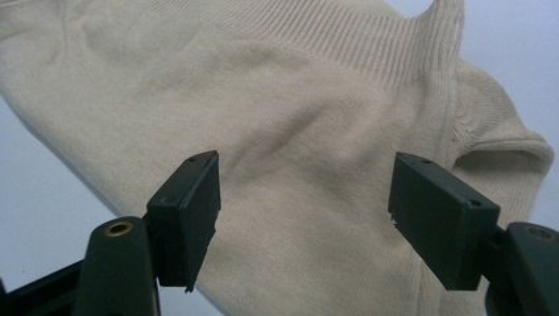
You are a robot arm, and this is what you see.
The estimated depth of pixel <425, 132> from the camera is 6 inches.
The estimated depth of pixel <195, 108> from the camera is 8 inches.
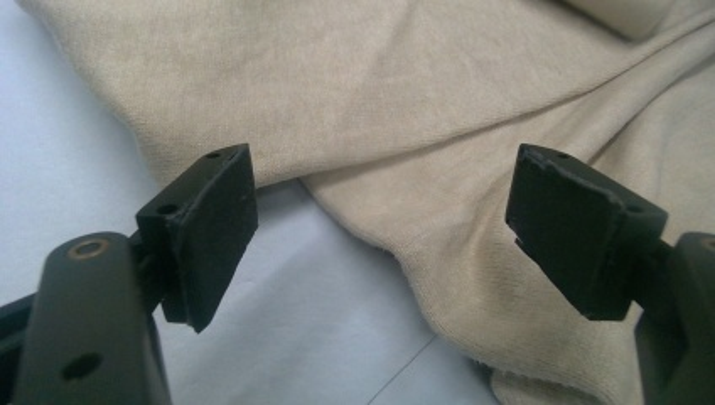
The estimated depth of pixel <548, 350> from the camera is 4 inches.
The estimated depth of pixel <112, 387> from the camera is 2 inches.
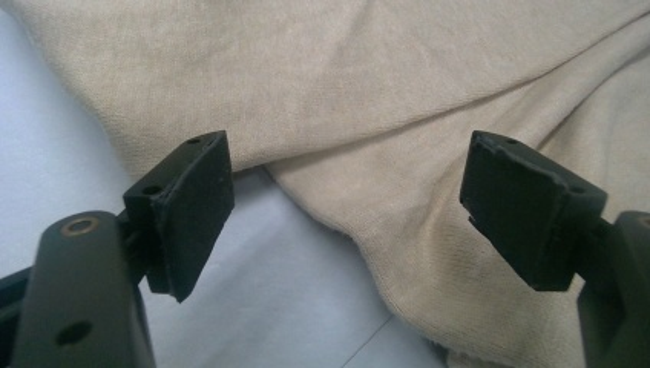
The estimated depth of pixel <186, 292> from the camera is 3 inches.
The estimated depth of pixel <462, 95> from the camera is 6 inches.
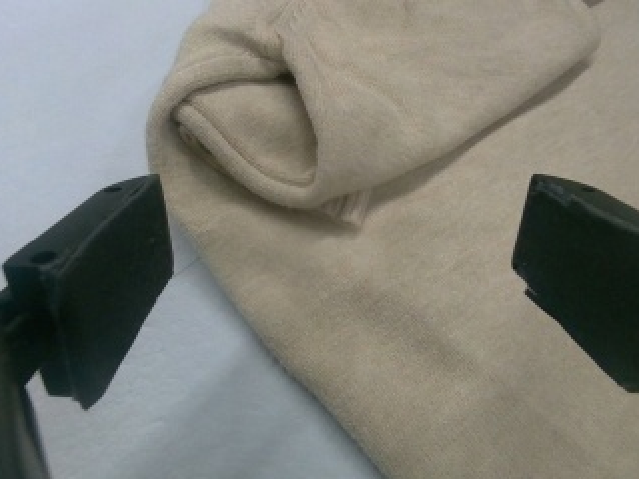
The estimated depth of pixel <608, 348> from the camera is 3 inches.
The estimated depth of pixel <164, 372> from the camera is 5 inches.
